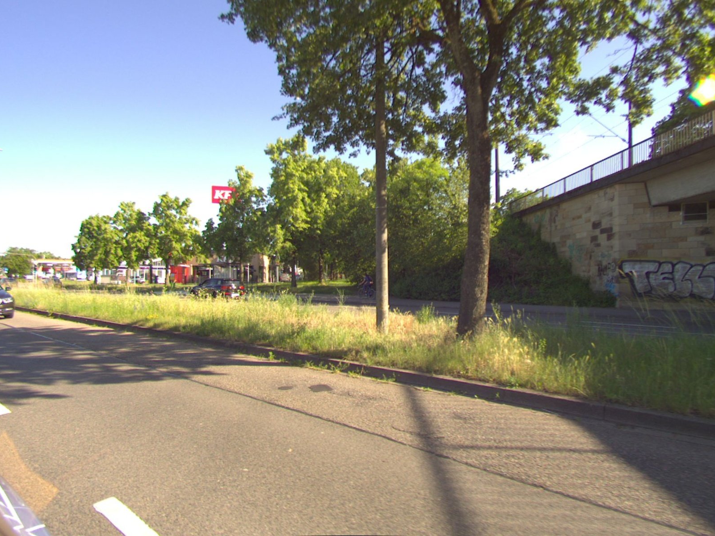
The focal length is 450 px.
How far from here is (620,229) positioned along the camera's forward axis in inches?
807

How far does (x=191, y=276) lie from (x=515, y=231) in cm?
5692

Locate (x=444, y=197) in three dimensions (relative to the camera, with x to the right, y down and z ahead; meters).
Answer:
(5.30, -4.20, 27.35)

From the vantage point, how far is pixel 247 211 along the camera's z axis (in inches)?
1777

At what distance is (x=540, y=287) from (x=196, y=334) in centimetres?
1944

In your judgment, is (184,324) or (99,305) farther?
(99,305)

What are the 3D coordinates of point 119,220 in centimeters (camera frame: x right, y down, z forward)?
(-3262, -635, 6072)

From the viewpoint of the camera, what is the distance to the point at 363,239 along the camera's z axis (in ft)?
106

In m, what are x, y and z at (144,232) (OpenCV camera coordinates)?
(-25.38, -4.03, 52.66)

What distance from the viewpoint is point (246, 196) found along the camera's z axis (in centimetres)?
4309

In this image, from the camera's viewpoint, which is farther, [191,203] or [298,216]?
[191,203]

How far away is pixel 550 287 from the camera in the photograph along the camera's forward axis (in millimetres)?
23550

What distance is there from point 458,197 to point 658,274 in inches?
457

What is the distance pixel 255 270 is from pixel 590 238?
6105 centimetres

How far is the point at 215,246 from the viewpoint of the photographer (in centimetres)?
4335

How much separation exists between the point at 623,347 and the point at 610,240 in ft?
56.2

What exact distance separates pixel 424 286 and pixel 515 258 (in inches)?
217

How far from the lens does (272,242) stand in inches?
1500

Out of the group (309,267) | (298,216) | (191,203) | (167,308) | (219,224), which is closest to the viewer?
(167,308)

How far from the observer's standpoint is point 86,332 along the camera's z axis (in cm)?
1167

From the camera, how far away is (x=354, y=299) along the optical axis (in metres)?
29.5

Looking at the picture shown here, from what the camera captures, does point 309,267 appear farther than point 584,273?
Yes

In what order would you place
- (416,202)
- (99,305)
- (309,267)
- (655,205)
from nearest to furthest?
(99,305) → (655,205) → (416,202) → (309,267)
